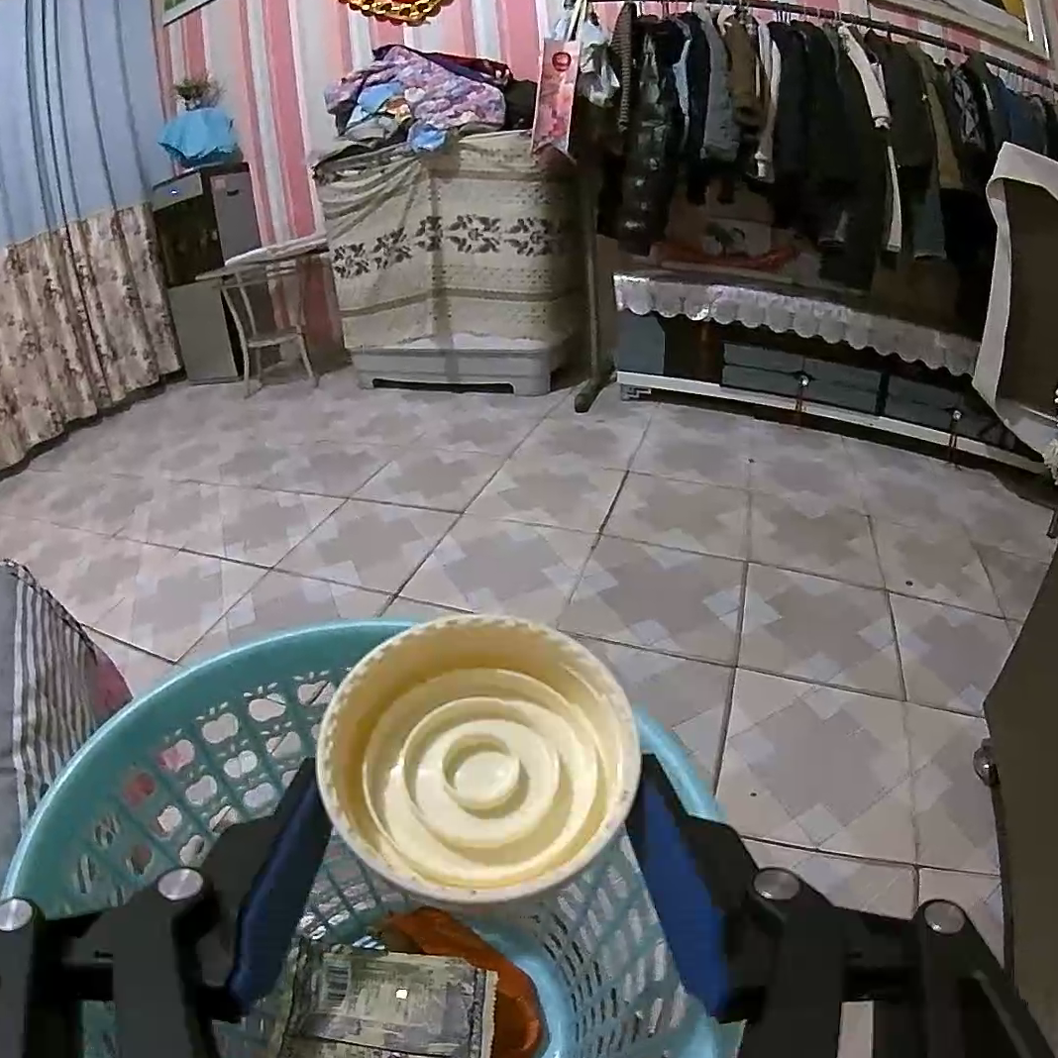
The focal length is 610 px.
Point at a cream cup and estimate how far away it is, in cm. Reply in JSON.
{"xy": [479, 754], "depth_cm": 11.9}
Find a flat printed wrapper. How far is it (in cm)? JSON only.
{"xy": [390, 1031], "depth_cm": 27.5}
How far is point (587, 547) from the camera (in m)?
1.199
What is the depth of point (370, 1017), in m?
0.281
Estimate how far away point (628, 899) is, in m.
0.225
